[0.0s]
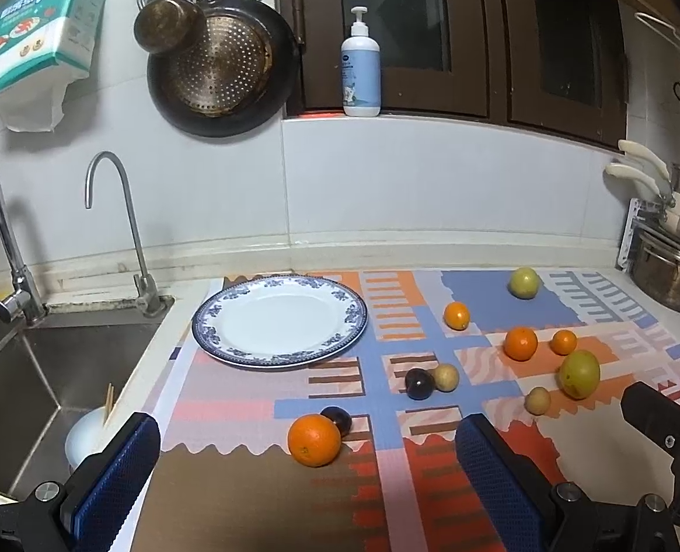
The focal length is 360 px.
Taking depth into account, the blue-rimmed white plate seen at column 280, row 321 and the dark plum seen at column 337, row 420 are 19.6 cm apart.
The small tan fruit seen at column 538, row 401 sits 28.5 cm from the camera.
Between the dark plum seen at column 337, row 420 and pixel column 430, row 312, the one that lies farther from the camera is pixel column 430, row 312.
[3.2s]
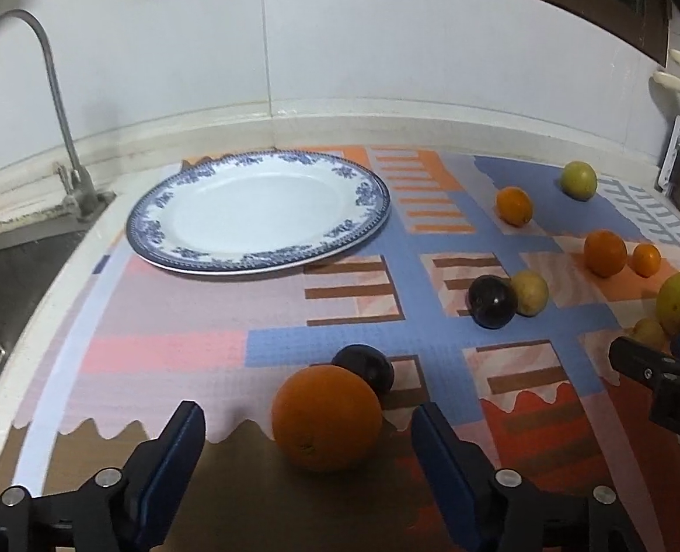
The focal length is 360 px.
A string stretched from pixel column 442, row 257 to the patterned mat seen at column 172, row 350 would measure 18.2 cm.
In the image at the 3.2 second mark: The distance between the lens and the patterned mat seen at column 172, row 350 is 17.2 cm.
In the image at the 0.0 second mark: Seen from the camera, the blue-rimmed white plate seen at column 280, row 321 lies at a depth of 44.4 cm.
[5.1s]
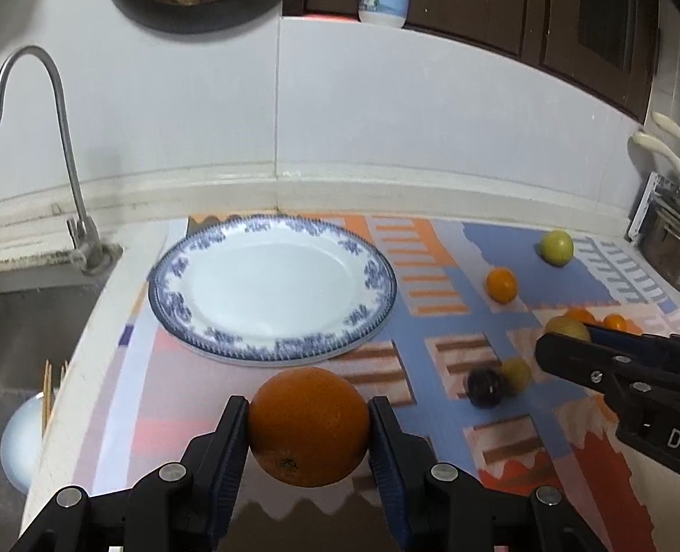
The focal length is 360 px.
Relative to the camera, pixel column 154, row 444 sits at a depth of 17.7 cm.
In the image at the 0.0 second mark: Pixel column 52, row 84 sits 35.1 cm from the camera.
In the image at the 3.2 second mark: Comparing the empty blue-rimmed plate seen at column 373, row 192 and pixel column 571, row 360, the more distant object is the empty blue-rimmed plate seen at column 373, row 192.
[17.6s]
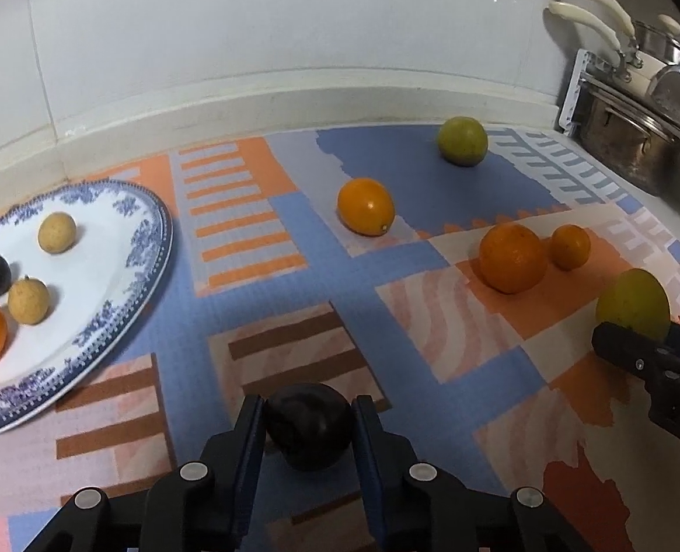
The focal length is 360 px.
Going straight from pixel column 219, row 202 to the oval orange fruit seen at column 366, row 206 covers 10.1 cm.
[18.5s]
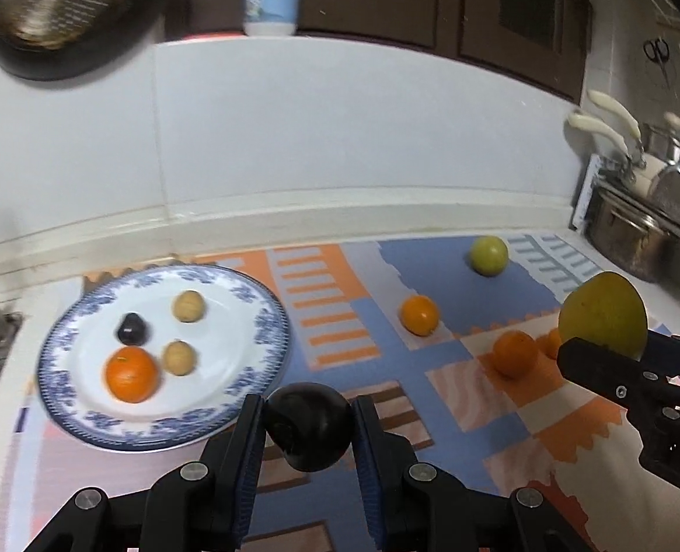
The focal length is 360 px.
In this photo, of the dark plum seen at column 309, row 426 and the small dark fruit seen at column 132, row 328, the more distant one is the small dark fruit.
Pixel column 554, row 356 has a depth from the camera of 28.9 cm.
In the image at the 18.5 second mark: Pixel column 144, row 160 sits 33.0 cm from the camera.
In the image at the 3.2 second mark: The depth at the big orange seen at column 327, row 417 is 11.0 cm.
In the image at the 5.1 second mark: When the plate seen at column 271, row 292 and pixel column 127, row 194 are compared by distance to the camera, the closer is the plate seen at column 271, row 292.
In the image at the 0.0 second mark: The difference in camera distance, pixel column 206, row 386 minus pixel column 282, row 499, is 11.1 cm.
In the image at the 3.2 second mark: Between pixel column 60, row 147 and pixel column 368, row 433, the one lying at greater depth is pixel column 60, row 147.
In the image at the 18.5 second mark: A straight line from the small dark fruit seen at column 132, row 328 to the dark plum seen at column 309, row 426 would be 21.9 cm long.
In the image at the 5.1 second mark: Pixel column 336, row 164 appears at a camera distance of 44.0 cm.
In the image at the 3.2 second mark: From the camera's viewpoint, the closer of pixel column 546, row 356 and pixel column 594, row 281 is pixel column 546, row 356.
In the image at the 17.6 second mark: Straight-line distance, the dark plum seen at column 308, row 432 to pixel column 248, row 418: 1.8 cm.
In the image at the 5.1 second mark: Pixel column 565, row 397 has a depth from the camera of 23.8 cm.
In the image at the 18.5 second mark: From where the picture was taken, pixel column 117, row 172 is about 32.4 cm away.
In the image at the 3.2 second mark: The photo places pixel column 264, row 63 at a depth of 35.9 cm.
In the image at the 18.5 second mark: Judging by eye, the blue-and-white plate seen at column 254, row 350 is 26.1 cm from the camera.
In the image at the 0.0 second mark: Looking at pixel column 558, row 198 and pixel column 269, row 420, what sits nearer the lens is pixel column 269, row 420.
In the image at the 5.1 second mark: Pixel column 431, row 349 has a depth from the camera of 27.0 cm.
